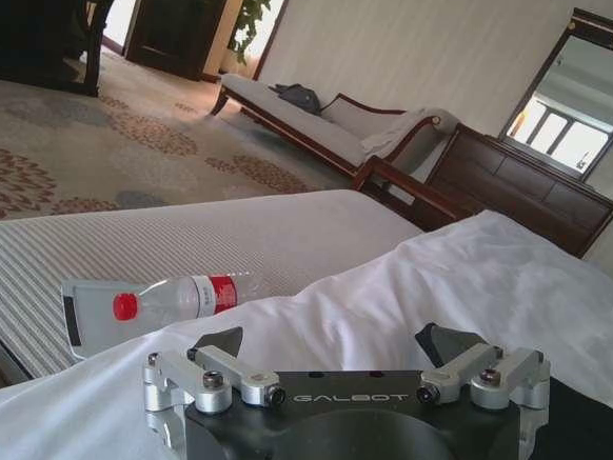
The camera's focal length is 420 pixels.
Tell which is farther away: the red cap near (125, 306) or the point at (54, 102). the point at (54, 102)
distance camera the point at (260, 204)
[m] 1.06 meters
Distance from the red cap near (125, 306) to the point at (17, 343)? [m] 0.11 meters
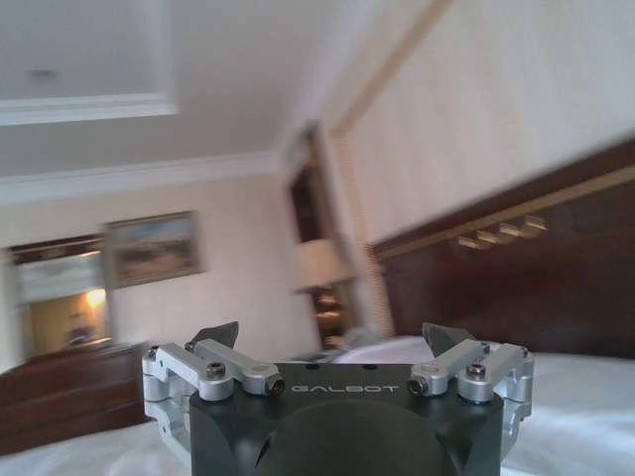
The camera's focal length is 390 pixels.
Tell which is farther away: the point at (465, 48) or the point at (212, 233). the point at (212, 233)
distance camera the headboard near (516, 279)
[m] 1.26 meters
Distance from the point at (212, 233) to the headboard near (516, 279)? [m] 2.86 meters
